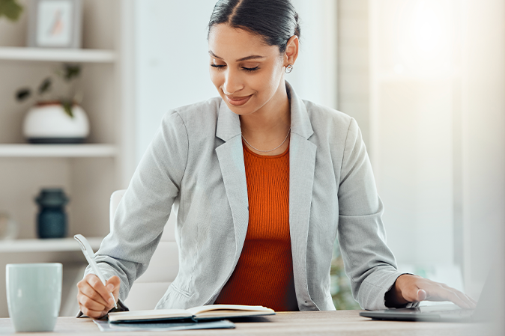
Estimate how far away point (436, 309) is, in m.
2.319
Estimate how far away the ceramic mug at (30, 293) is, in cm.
222.1
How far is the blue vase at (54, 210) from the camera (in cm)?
372.0
